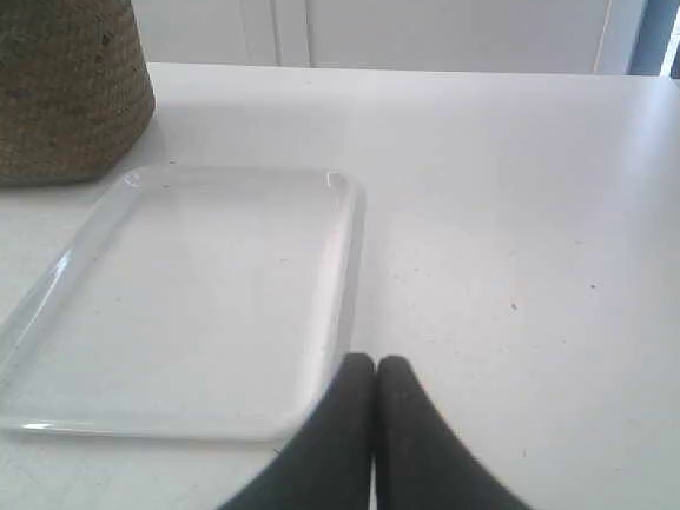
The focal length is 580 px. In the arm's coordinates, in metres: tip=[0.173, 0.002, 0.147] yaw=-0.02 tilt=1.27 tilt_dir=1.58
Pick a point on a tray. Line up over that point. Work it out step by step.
Tray: at (178, 292)
Where the gripper would land: below the image
Gap right in the image ≈ -0.132 m
Gap up in the image ≈ 0.197 m
Image right, in the arm's axes = (cos(yaw), sin(yaw)) = (cos(-0.02), sin(-0.02)) = (1.000, -0.020)
Image up, in the arm's axes = (-sin(yaw), cos(yaw)) = (0.020, 1.000)
Move = gap right × image right + gap up × image up = -0.132 × (1.000, -0.020) + 0.197 × (0.020, 1.000) = (-0.128, 0.200) m
Target = tip + move = (0.173, 0.002) + (-0.128, 0.200) = (0.045, 0.202) m
Length of the move = √((-0.128)² + 0.200²) = 0.237 m
Lined up before the move (within 0.02 m)? 0.237 ≥ 0.02, so no
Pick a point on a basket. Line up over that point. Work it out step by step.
Basket: at (71, 92)
Where the gripper would land: below the image
Gap right in the image ≈ -0.224 m
Gap up in the image ≈ 0.329 m
Image right, in the arm's axes = (cos(yaw), sin(yaw)) = (cos(-0.02), sin(-0.02)) = (1.000, -0.020)
Image up, in the arm's axes = (-sin(yaw), cos(yaw)) = (0.020, 1.000)
Move = gap right × image right + gap up × image up = -0.224 × (1.000, -0.020) + 0.329 × (0.020, 1.000) = (-0.217, 0.333) m
Target = tip + move = (0.173, 0.002) + (-0.217, 0.333) = (-0.044, 0.335) m
Length of the move = √((-0.217)² + 0.333²) = 0.397 m
Lined up before the move (within 0.02 m)? 0.397 ≥ 0.02, so no
